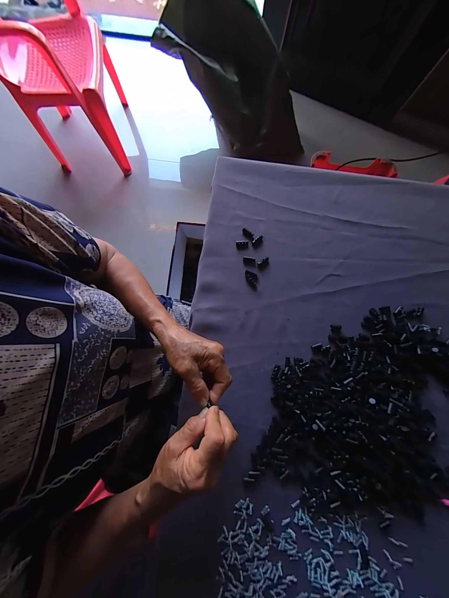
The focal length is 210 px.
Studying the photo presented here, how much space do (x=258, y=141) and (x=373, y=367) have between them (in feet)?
3.508

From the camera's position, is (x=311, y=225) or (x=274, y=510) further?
(x=311, y=225)

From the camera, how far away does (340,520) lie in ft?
1.092

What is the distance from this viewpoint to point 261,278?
1.335 feet

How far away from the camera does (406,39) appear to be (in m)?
0.865

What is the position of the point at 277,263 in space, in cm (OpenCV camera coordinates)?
(10.6, -7.1, 41.3)

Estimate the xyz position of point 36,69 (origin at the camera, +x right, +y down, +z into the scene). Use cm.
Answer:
(-73.3, -89.9, 81.1)

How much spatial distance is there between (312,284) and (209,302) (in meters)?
0.205

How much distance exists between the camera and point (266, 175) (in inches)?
17.60

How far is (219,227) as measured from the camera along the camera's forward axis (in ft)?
1.402

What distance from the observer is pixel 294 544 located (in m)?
0.325

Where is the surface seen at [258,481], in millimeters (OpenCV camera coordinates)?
(55, 297, 337)

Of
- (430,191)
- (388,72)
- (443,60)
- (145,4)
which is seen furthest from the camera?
(145,4)

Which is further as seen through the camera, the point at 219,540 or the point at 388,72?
the point at 388,72

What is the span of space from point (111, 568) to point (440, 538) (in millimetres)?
597

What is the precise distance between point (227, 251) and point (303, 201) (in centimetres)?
19.8

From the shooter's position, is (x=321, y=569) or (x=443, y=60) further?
(x=443, y=60)

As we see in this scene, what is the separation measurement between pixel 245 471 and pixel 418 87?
1644 mm

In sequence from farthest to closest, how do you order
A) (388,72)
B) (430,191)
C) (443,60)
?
(388,72), (443,60), (430,191)

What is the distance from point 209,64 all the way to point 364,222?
0.907m

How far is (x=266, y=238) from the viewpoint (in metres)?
0.421

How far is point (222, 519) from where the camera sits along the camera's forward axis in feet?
1.073

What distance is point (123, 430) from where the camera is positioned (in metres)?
0.290
